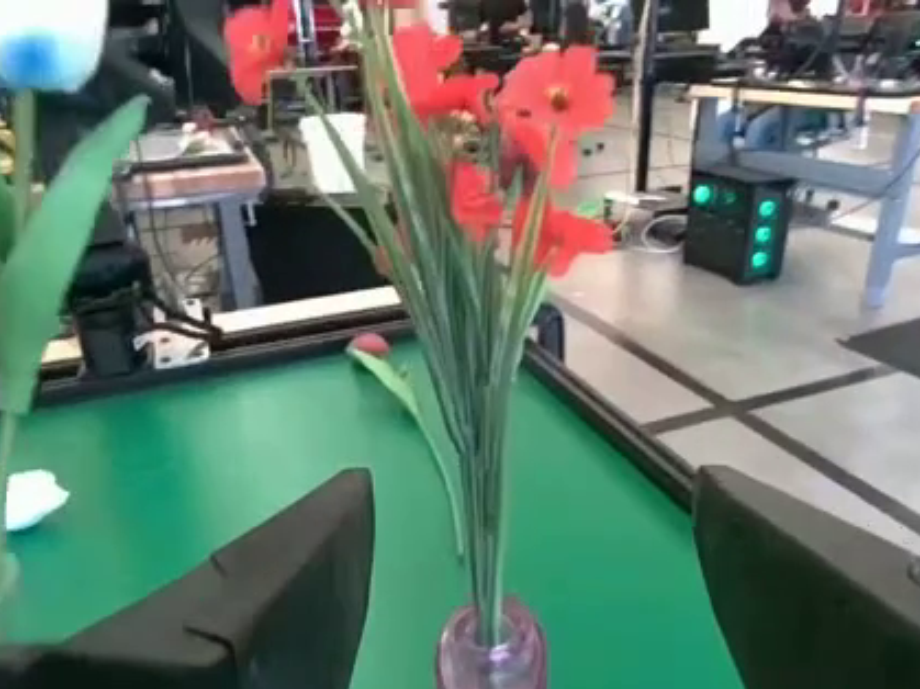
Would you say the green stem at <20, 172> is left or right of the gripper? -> left
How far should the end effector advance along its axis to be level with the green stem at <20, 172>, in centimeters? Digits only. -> 11.1
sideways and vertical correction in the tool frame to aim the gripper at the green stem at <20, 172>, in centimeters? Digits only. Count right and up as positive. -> -13.4, 4.3
